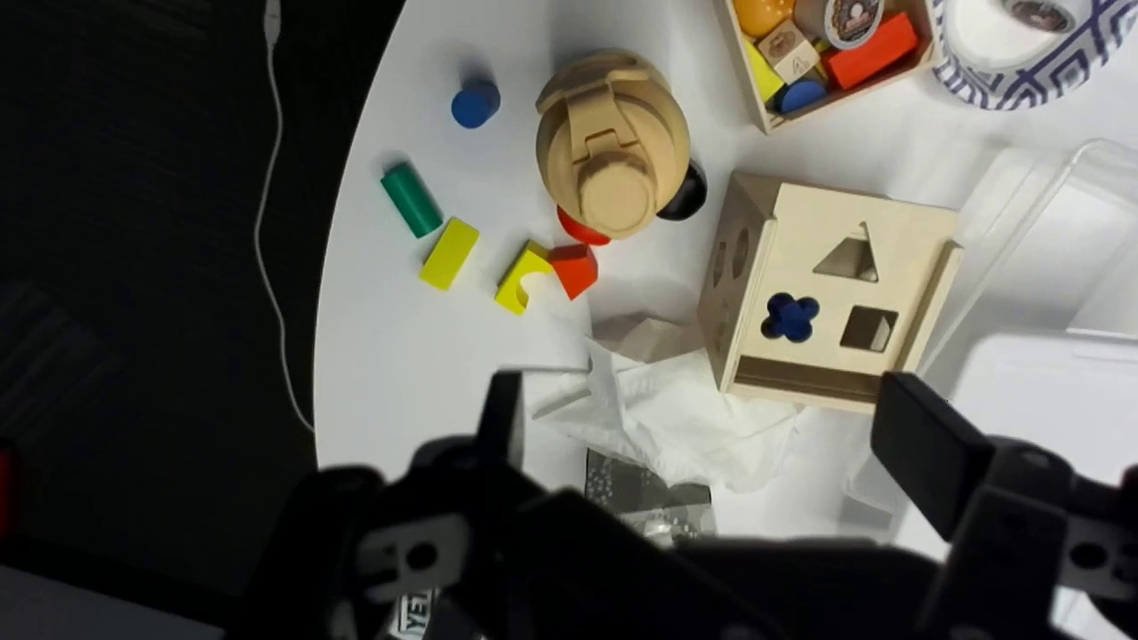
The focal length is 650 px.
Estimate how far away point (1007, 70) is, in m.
0.525
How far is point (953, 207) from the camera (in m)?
0.583
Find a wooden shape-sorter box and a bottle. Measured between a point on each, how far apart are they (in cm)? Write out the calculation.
Wooden shape-sorter box: pixel (828, 293), depth ≈ 48.3 cm
Bottle: pixel (613, 147), depth ≈ 33.4 cm
Difference in the image plane ≈ 18.1 cm
Depth difference = 48.3 − 33.4 = 14.9 cm
Distance = √(difference in the image plane² + depth difference²) = √(18.1² + 14.9²) = 23.4 cm
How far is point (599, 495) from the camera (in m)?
0.618
